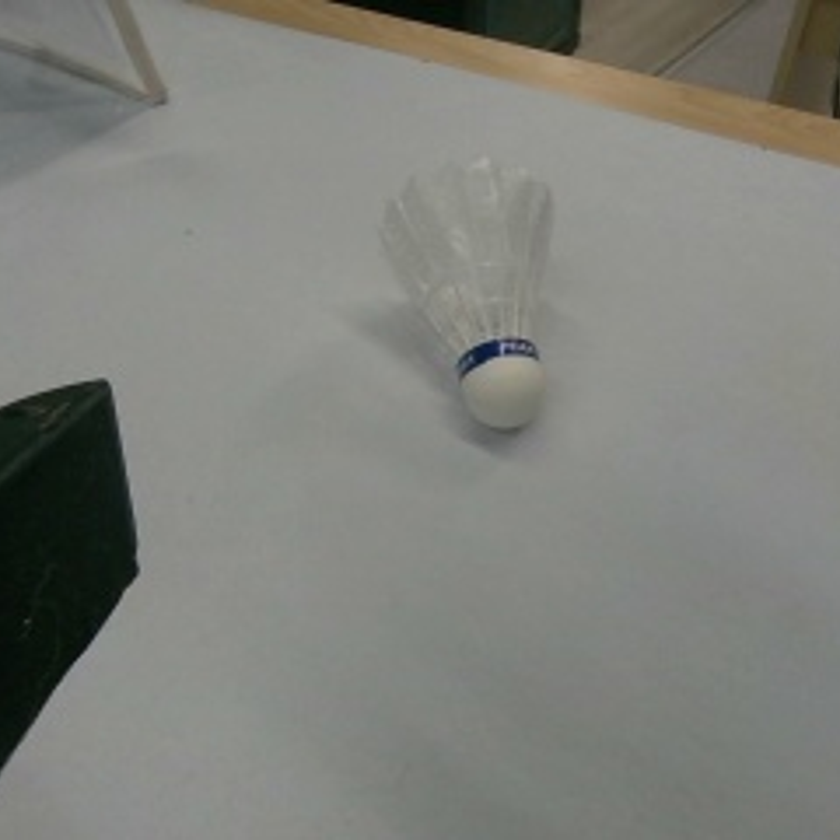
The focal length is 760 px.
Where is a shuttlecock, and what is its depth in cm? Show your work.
Position in the image: (488, 306)
Edge pixels: (458, 388), (468, 164)
Span in the image = √((468 − 458)² + (388 − 164)²) = 224 px
Physical span ≈ 7.1 cm
Distance = focal length × physical span ÷ span in the image = 760 × 7.1 ÷ 224 = 24.1 cm
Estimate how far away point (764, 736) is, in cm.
17.5
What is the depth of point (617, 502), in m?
0.223
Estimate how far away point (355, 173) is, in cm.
35.8
